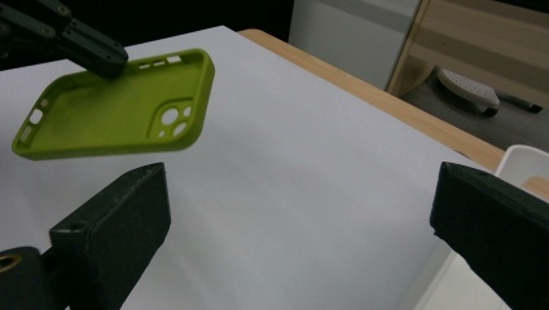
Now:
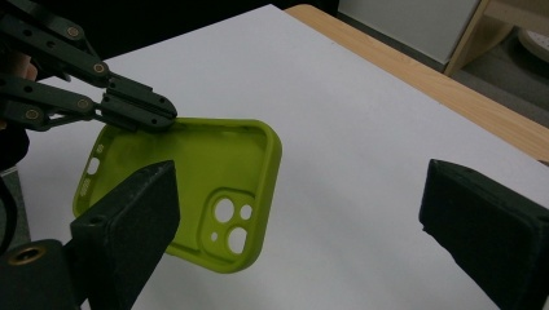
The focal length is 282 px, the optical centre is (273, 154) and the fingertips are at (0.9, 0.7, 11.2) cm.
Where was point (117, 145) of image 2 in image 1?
[62, 99]
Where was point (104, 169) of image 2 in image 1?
[48, 119]
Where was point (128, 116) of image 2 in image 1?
[87, 49]
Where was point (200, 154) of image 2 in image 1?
[147, 84]
